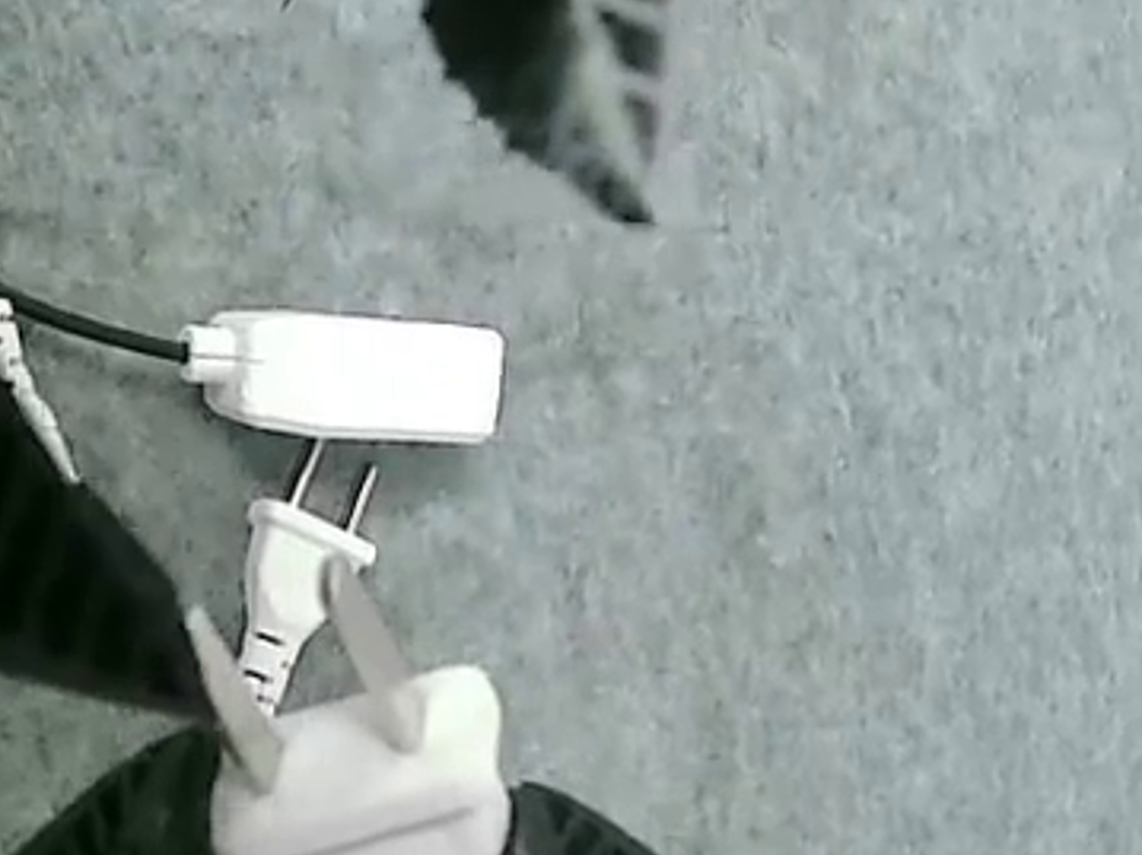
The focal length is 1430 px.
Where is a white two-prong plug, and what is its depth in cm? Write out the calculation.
Pixel: (367, 802)
Edge pixels: (219, 854), (508, 807)
Size in pixels = sqrt((508 - 219)^2 + (854 - 807)^2) = 293 px
Physical size: about 2.4 cm
Distance = focal length * physical size / size in pixels = 1430 * 2.4 / 293 = 11.7 cm
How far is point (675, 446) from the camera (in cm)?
32.8
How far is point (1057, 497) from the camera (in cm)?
41.1
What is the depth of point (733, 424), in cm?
33.9
